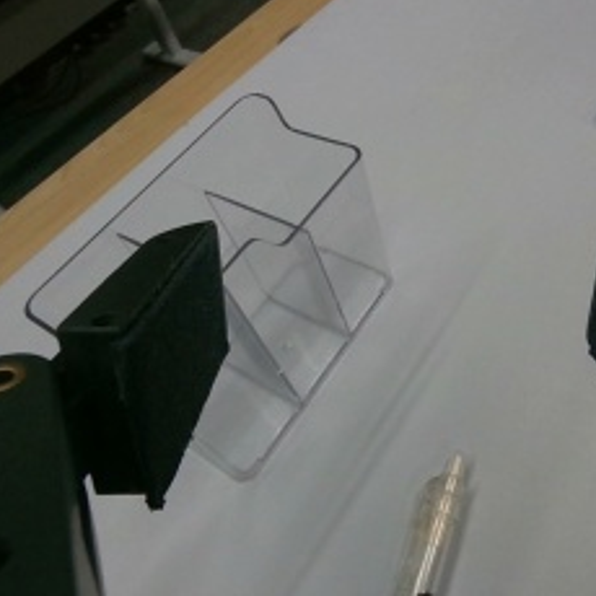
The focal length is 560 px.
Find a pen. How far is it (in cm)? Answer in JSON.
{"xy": [434, 524], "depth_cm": 21.5}
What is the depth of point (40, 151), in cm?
177.9
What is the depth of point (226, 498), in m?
0.246
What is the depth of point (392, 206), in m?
0.334
